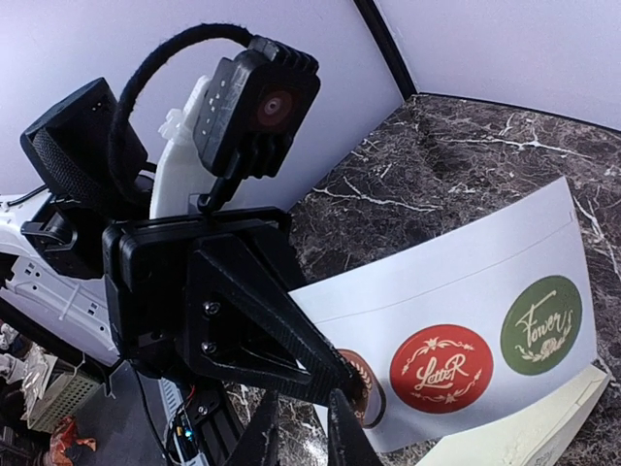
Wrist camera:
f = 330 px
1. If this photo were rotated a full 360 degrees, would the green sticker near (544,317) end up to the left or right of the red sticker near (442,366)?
Right
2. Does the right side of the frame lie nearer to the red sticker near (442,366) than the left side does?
Yes
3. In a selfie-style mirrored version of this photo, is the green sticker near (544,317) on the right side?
No
